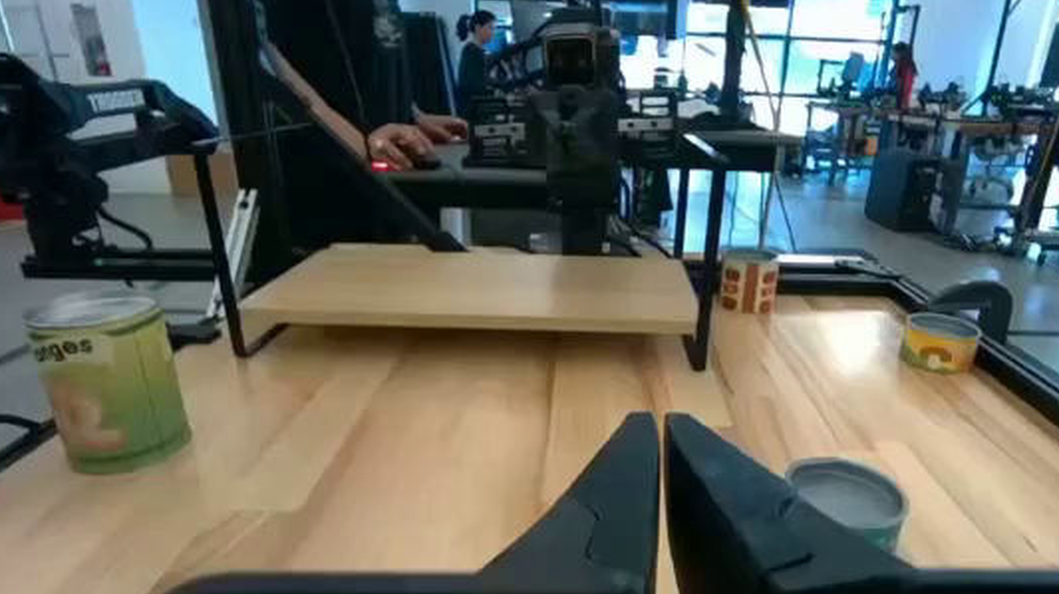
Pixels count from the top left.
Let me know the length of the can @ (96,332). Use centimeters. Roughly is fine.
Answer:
11 centimeters or so.
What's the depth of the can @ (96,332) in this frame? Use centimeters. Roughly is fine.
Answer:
Around 37 centimeters.
